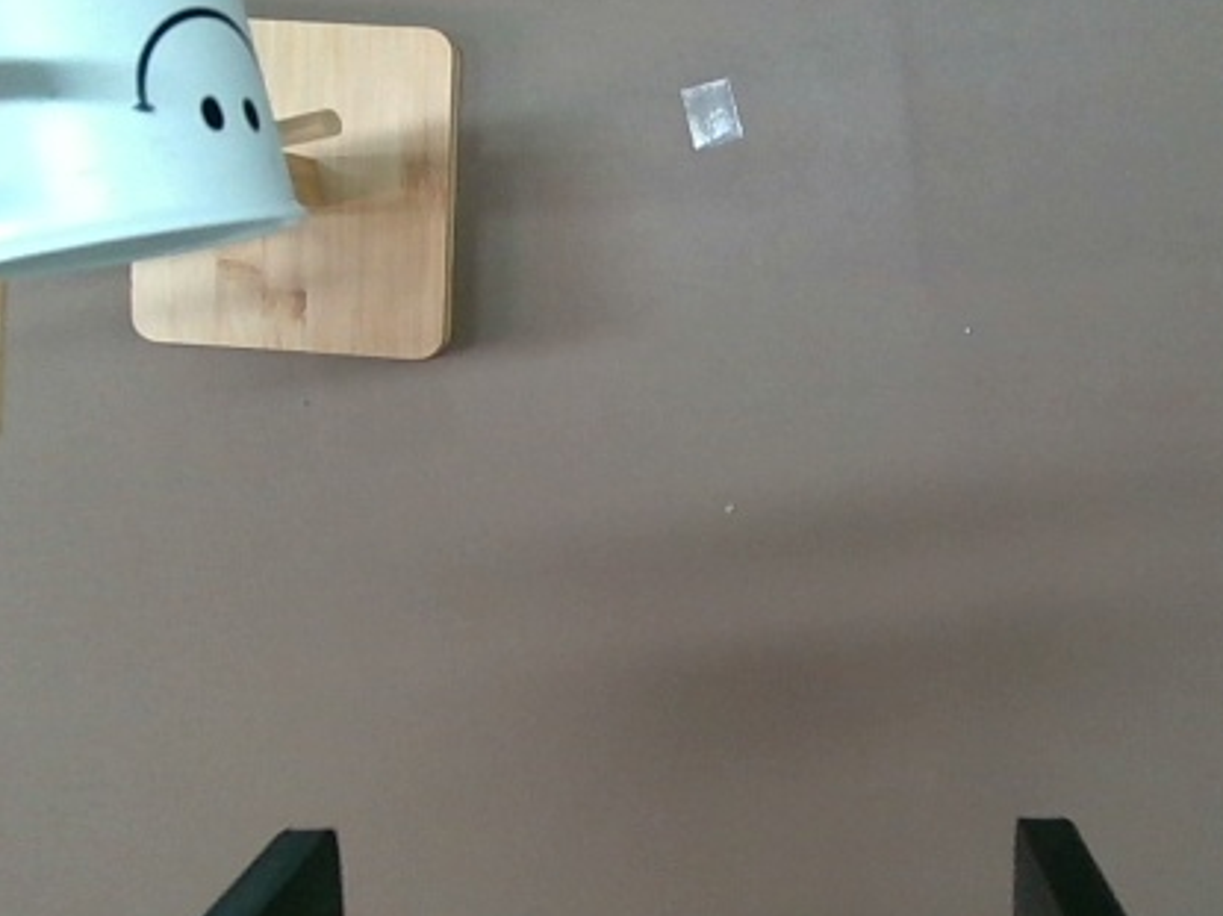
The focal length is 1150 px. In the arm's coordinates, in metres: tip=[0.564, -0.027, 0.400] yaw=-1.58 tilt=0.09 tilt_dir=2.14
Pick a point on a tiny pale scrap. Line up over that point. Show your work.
Tiny pale scrap: pixel (714, 113)
Where the gripper would land: (798, 432)
Error right in the image ≈ -0.038 m
Error up in the image ≈ 0.156 m
Image right, in the arm's axes = (cos(yaw), sin(yaw)) = (cos(-1.58), sin(-1.58)) = (-0.009, -1.000)
Image up, in the arm's axes = (-sin(yaw), cos(yaw)) = (1.000, -0.009)
Move = error right · image right + error up · image up = -0.038 · (-0.009, -1.000) + 0.156 · (1.000, -0.009) = (0.156, 0.037) m
Target = tip + move = (0.564, -0.027) + (0.156, 0.037) = (0.720, 0.010) m
Distance to move = √(0.156² + 0.037²) = 0.160 m
Lined up before moving (within 0.02 m)? 0.160 ≥ 0.02, so no
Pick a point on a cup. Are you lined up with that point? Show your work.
Cup: pixel (86, 86)
Where the gripper would land: (798, 432)
Error right in the image ≈ -0.164 m
Error up in the image ≈ 0.131 m
Image right, in the arm's axes = (cos(yaw), sin(yaw)) = (cos(-1.58), sin(-1.58)) = (-0.009, -1.000)
Image up, in the arm's axes = (-sin(yaw), cos(yaw)) = (1.000, -0.009)
Move = error right · image right + error up · image up = -0.164 · (-0.009, -1.000) + 0.131 · (1.000, -0.009) = (0.132, 0.163) m
Target = tip + move = (0.564, -0.027) + (0.132, 0.163) = (0.696, 0.136) m
Distance to move = √(0.132² + 0.163²) = 0.210 m
Lined up (within 0.02 m)? 0.210 ≥ 0.02, so no
